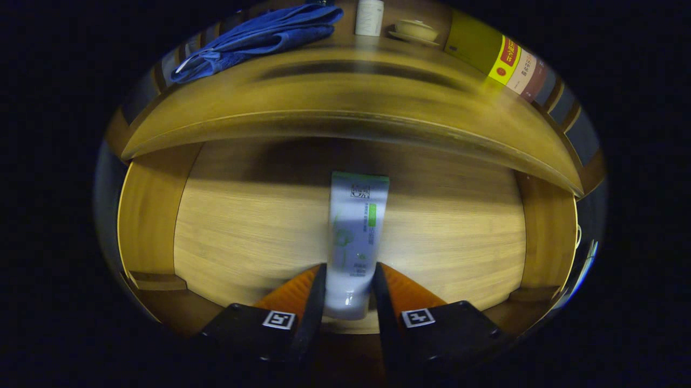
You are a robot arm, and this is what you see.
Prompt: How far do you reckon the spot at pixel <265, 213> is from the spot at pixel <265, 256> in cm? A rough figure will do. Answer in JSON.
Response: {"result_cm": 5}

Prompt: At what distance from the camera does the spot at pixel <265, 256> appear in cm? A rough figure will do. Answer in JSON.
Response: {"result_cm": 15}

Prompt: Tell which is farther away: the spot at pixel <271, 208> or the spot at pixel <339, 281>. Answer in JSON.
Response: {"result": "spot at pixel <271, 208>"}

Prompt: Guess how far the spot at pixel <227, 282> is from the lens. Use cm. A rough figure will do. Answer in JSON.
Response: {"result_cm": 14}

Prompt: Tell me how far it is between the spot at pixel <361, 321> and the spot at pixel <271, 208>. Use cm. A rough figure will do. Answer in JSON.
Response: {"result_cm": 16}

